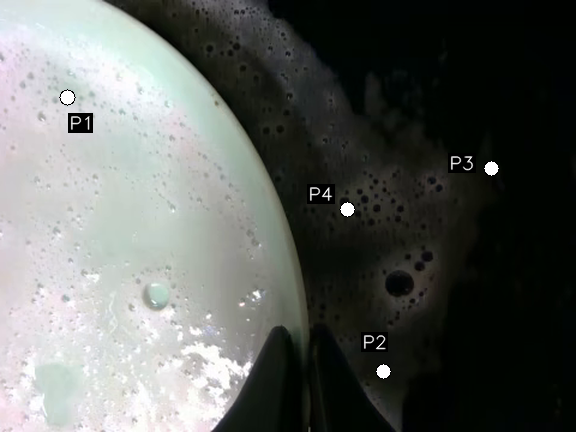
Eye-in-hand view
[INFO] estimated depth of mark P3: 9.4 cm.
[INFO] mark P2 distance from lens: 10.0 cm.
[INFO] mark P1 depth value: 10.9 cm.
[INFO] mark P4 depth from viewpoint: 9.9 cm.
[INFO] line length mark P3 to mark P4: 3.6 cm.
